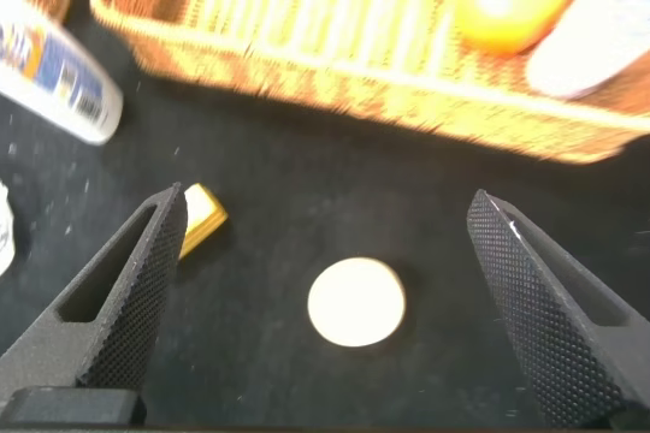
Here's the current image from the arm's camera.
The depth of the smooth cream-white round bun at (355, 294) is 26 centimeters.
The smooth cream-white round bun at (355, 294) measures 6 centimeters across.
